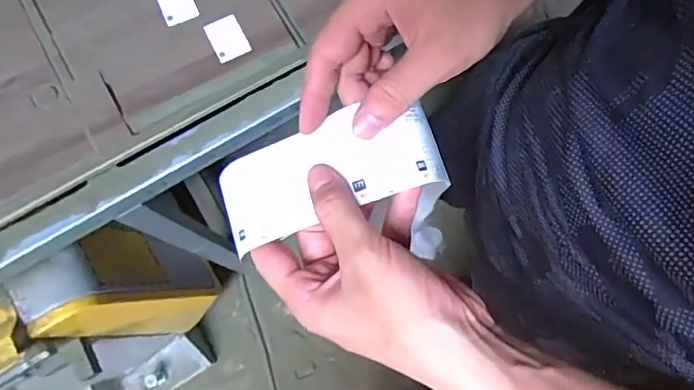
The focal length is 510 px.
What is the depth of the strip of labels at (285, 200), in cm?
32.2
